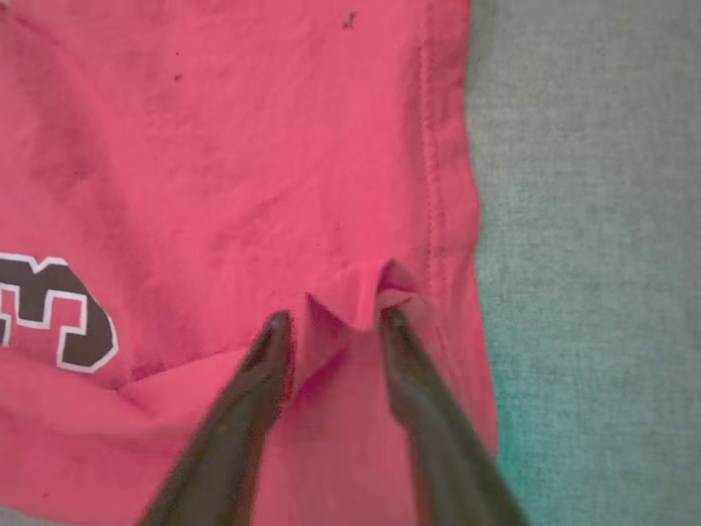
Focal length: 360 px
1. the depth at pixel [212, 31]?
The z-distance from the camera to pixel [212, 31] is 0.147 metres.
2. Distance of pixel [608, 237] from the lens?
The distance between the lens and pixel [608, 237] is 0.118 metres.
3. Pixel [553, 325] is less than 0.22 metres from camera, true? True or false?
true
4. Work out which of pixel [12, 69] and pixel [536, 234] is closer to the camera.
The nearer to the camera, of pixel [12, 69] and pixel [536, 234], is pixel [536, 234].
5. Distance between pixel [496, 151] and pixel [582, 86] please
Measured point to point, pixel [496, 151] and pixel [582, 86] are 0.037 metres apart.
6. Find out if pixel [582, 86] is farther than 0.22 metres from the camera
True or false?
false
